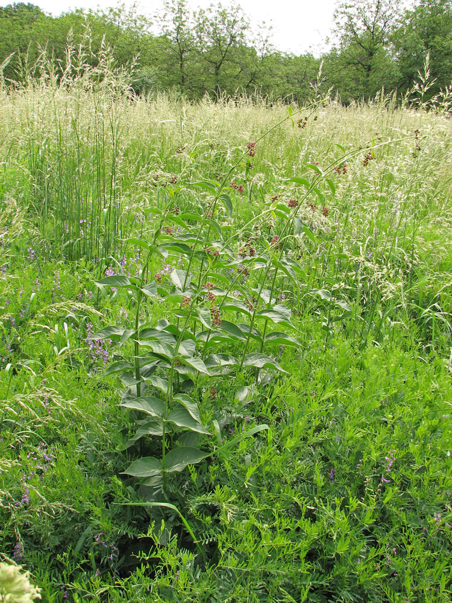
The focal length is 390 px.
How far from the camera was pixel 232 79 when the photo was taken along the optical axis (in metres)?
31.9

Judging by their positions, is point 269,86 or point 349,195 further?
point 269,86

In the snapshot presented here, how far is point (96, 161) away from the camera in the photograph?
163 inches

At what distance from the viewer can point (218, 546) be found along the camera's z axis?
1.21 meters

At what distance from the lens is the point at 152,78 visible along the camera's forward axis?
22531 millimetres

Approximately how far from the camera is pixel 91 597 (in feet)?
4.00

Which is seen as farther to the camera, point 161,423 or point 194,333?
point 194,333

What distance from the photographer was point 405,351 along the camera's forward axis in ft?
8.34

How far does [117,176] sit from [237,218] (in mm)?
1292

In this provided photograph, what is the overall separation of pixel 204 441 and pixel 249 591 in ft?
1.61

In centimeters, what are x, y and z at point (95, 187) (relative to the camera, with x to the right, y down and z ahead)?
(-140, -121, 416)

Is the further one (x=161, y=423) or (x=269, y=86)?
(x=269, y=86)

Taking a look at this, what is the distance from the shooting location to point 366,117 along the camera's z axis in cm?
605

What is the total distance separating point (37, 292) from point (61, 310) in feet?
0.75

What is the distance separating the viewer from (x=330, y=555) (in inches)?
50.4

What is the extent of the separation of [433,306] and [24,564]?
3077mm

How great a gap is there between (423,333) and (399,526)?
1750 mm

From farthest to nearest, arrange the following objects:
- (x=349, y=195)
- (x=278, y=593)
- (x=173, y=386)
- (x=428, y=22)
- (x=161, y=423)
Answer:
1. (x=428, y=22)
2. (x=349, y=195)
3. (x=173, y=386)
4. (x=161, y=423)
5. (x=278, y=593)

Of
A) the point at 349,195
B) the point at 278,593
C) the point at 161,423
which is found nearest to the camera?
the point at 278,593

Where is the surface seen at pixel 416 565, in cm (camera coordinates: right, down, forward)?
(63, 87, 128)

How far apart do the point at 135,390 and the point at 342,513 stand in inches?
37.0

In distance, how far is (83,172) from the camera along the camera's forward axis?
368cm

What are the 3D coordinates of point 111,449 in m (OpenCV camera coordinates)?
(-0.45, 0.59, 1.54)
